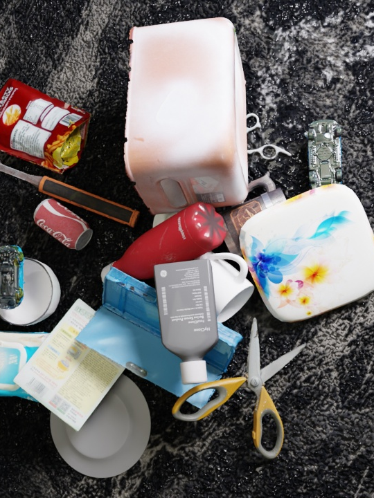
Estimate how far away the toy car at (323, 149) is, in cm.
98.2
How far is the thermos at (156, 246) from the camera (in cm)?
99.2
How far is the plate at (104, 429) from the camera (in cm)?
105.0
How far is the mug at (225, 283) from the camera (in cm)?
97.7
